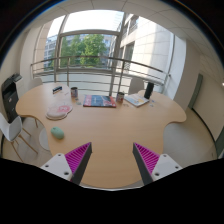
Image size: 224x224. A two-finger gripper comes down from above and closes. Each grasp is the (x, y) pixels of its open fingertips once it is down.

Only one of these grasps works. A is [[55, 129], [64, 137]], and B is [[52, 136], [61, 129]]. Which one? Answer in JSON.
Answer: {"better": "B", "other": "finger_hits_object"}

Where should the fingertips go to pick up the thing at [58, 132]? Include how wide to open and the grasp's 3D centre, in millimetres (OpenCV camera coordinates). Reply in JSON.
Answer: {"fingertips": [[52, 137], [64, 130]], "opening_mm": 90, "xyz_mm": [-303, 125, 412]}

